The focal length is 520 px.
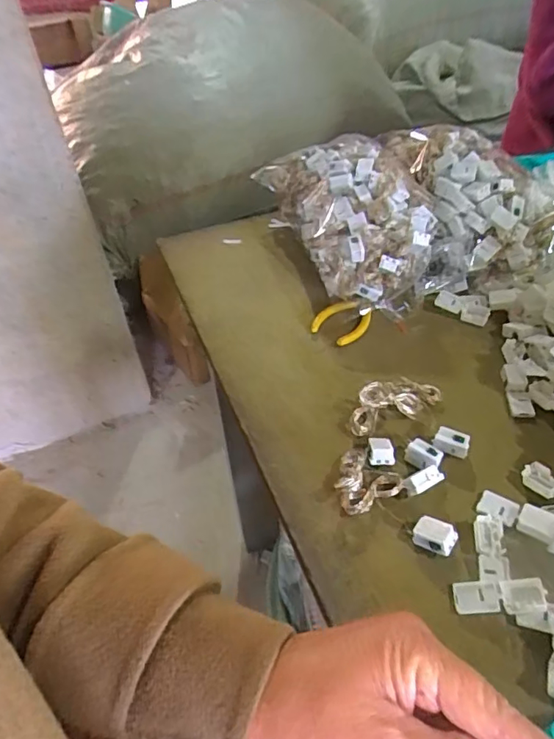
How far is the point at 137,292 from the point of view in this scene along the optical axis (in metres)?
1.470

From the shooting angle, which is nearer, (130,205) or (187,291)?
(187,291)

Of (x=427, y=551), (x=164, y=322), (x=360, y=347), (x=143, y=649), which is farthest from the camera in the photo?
(x=164, y=322)

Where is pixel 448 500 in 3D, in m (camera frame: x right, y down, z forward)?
(0.131, 0.100, 0.399)

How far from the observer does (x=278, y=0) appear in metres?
1.455

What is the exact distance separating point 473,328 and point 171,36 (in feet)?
3.726

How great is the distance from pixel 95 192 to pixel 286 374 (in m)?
0.961

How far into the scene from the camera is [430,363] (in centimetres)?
49.9

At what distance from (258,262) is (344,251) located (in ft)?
0.441

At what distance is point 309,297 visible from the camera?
22.58 inches

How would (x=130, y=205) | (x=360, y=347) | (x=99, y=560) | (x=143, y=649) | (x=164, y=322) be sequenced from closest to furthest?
(x=143, y=649)
(x=99, y=560)
(x=360, y=347)
(x=130, y=205)
(x=164, y=322)

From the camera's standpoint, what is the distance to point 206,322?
561 millimetres

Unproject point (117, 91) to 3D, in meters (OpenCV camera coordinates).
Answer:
(-0.361, -0.632, 1.186)

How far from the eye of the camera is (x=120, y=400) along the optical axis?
52.38 inches

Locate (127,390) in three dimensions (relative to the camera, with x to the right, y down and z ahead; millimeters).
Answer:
(-375, 53, 1310)

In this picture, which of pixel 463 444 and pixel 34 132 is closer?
pixel 463 444

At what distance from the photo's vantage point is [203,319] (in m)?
0.565

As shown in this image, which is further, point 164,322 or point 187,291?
point 164,322

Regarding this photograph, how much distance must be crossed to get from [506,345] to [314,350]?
18.2cm

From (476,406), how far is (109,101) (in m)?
1.128

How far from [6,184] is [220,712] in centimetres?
90.9

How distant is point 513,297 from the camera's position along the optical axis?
1.738ft

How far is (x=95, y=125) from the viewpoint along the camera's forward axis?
3.996 feet
